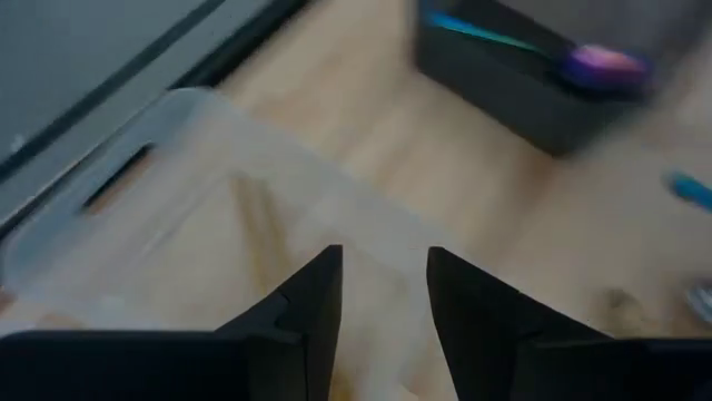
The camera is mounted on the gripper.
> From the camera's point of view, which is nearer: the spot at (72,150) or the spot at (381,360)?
spot at (381,360)
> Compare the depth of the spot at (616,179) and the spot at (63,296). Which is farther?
spot at (616,179)
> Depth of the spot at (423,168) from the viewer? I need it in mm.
274
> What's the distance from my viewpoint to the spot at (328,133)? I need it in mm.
283
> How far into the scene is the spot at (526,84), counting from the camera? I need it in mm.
260
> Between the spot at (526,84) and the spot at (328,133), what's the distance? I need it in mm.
151
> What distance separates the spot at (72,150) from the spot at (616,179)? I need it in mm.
415
